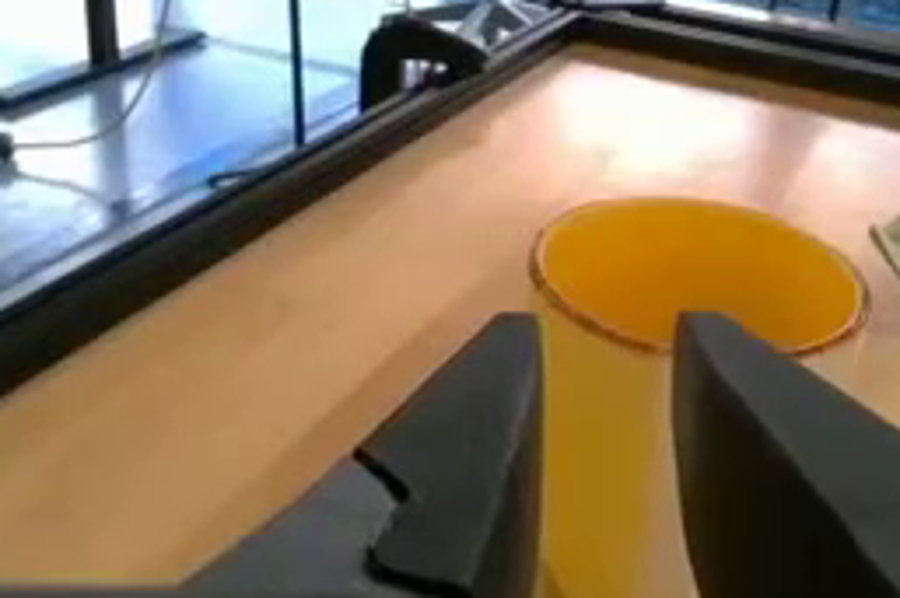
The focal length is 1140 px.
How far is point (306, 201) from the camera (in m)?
0.545
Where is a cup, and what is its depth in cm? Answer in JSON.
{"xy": [646, 260], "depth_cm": 31.8}
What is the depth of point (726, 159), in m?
0.633
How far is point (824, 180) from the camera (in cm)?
61.6
